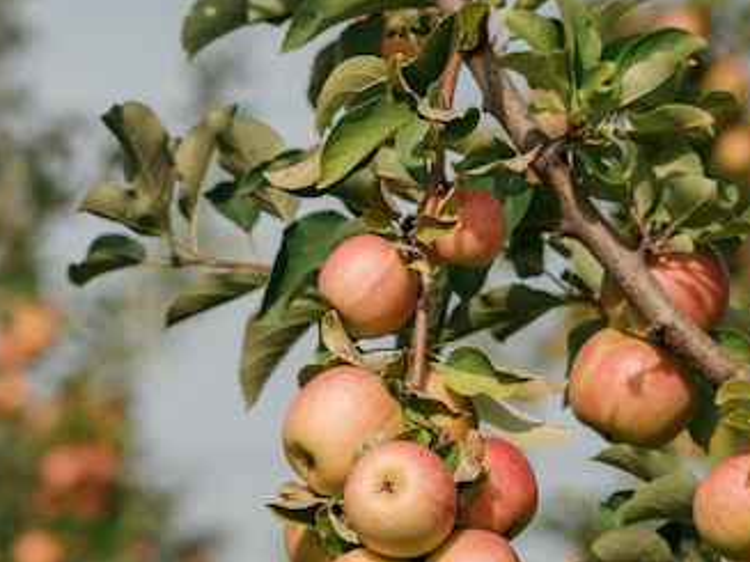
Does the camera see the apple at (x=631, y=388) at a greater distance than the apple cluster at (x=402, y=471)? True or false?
True
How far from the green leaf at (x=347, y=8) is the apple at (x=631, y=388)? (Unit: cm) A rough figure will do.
27 cm
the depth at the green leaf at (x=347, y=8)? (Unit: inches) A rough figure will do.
Looks like 48 in.
